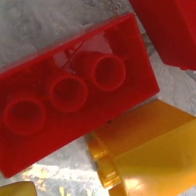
Is the orange lego near (153, 152) further left than the gripper is?
No.
how far till the fingertips are even with the orange lego near (153, 152)
0.6 cm.
Does the hand have to go higher or lower in its camera image to point at the orange lego near (153, 152)?
Up.
